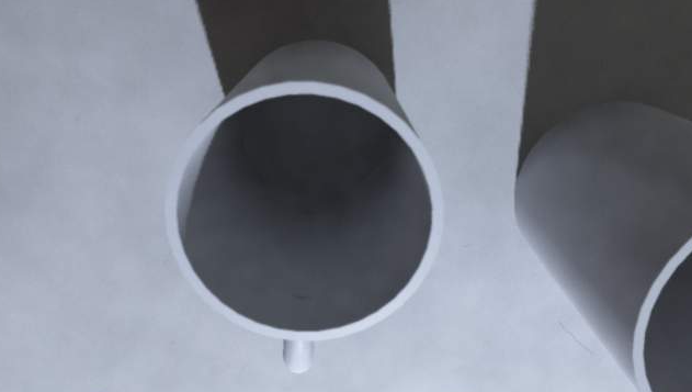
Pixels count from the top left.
How far away from the viewer does the mug at (305, 200) sit in centimeters? Number only. -> 26.3
How far away from the viewer does the spot at pixel (233, 17) sit in centimeters? Number only. -> 24.5
How far away from the viewer does the spot at pixel (624, 264) sit in centimeters? Number only. -> 17.7
How far away from the viewer does the spot at pixel (197, 41) sit in centimeters? Number only. -> 24.8
How far away from the viewer does the spot at pixel (392, 382) sit in centimeters? Number only. -> 30.9
How far away from the viewer does the spot at pixel (495, 120) sit in centimeters? Number only. -> 26.3
In this picture, how far from the camera is the spot at pixel (191, 271) in centimeters? Number only. -> 15.9
